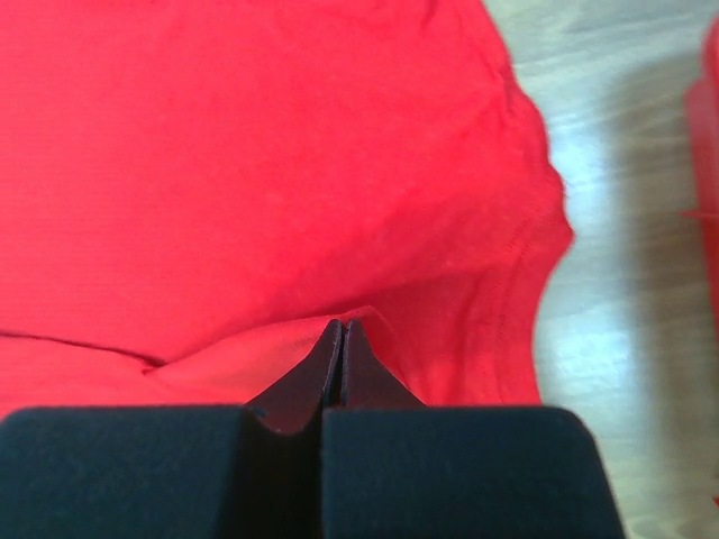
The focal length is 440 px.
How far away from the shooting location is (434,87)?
23.7cm

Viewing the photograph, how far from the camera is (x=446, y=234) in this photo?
245mm

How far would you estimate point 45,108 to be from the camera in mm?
311

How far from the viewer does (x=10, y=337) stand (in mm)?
352

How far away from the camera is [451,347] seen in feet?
0.829

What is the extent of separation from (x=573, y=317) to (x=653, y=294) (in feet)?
0.129

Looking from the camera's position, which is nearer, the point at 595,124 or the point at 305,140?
the point at 595,124

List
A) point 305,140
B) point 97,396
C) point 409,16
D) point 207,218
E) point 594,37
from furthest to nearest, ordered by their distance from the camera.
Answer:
1. point 97,396
2. point 207,218
3. point 305,140
4. point 409,16
5. point 594,37

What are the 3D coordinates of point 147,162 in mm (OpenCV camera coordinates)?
(-144, -73, 293)

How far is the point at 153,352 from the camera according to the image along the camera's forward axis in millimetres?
314

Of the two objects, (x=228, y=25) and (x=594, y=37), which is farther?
(x=228, y=25)

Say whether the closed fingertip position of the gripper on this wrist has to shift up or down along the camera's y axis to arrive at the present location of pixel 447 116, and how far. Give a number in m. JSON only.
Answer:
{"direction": "up", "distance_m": 0.103}

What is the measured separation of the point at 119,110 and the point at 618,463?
37.5 cm

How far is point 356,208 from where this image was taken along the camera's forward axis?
0.846 feet

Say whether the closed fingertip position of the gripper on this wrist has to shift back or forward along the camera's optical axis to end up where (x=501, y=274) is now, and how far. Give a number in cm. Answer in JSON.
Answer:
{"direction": "forward", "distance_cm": 9.1}

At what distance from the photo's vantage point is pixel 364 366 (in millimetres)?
101

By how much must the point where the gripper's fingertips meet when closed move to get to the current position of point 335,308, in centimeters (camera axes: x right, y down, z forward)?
(-1.1, 0.3, 12.1)

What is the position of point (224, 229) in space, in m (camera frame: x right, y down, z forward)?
(-0.089, -0.027, 0.284)

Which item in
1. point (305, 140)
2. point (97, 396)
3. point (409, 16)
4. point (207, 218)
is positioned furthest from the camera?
point (97, 396)

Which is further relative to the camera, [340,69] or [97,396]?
[97,396]

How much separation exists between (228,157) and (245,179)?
0.018 m

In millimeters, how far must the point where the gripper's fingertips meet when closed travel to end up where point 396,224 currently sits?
116

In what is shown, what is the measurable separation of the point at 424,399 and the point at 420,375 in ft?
0.046

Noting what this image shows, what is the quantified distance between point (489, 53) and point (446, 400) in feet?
0.628

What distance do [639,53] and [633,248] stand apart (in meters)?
0.094

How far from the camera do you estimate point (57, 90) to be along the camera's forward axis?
30.6 cm

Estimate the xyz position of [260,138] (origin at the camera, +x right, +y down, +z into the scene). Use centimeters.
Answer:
(-6.3, -8.1, 26.9)
